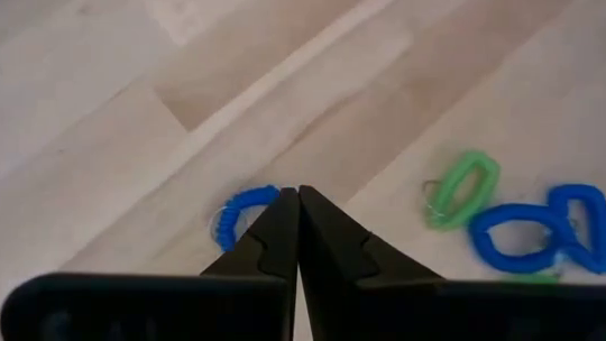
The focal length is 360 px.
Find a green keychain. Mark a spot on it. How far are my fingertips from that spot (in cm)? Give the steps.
Where the fingertips would meet: pixel (289, 206), depth ≈ 11.0 cm
Green keychain: pixel (448, 218), depth ≈ 23.1 cm
Forward = object depth - fingertip depth = 23.1 - 11.0 = 12.1 cm
Right of the fingertips ≈ 11.3 cm
Down from the fingertips ≈ 2.9 cm
Distance = √(forward² + right² + down²) = √(12.1² + 11.3² + 2.9²) = 16.8 cm
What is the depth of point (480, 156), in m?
0.24
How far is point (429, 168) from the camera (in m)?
0.24
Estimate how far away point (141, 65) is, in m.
0.23
